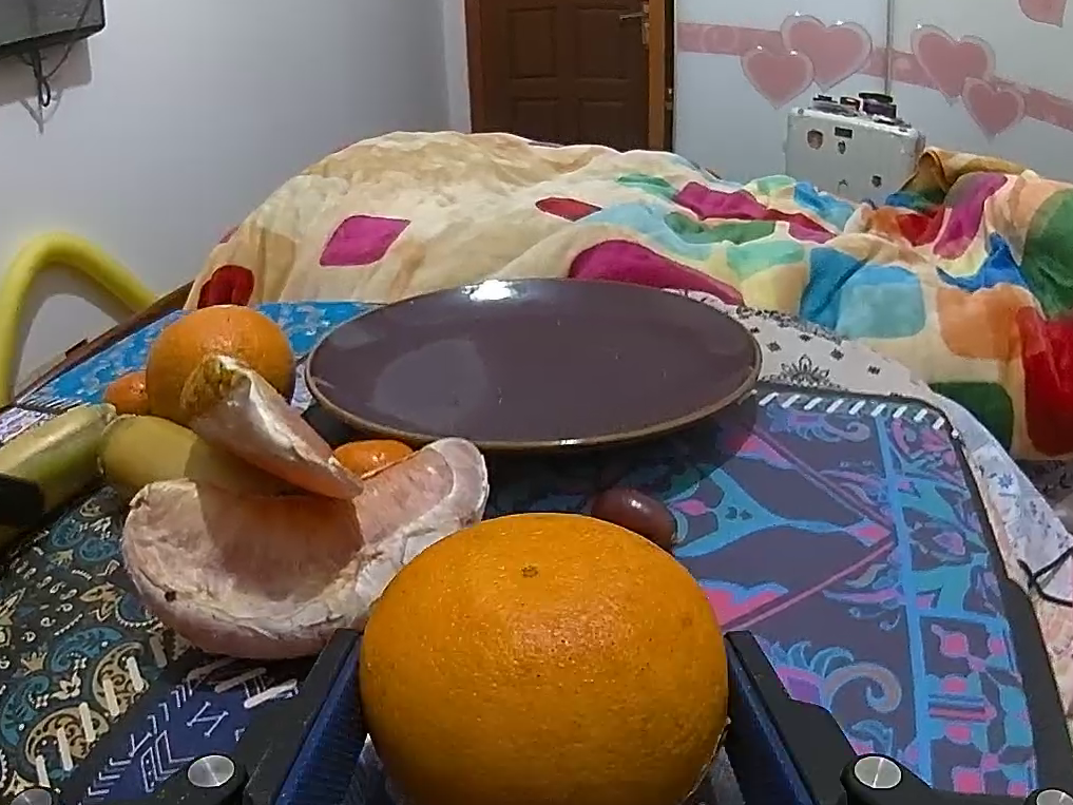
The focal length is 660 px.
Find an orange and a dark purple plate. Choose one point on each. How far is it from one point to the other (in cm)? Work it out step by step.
Orange: at (542, 668), depth: about 8.7 cm
Dark purple plate: at (495, 363), depth: about 29.8 cm
Gap across the image: about 8.3 cm
Depth gap = 29.8 - 8.7 = 21.1 cm
Distance = sqrt(gap across the image^2 + depth gap^2) = sqrt(8.3^2 + 21.1^2) = 22.7 cm
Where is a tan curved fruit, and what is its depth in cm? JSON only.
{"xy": [137, 448], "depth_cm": 20.0}
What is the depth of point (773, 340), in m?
0.307
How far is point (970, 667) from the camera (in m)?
0.144
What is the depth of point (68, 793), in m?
0.113
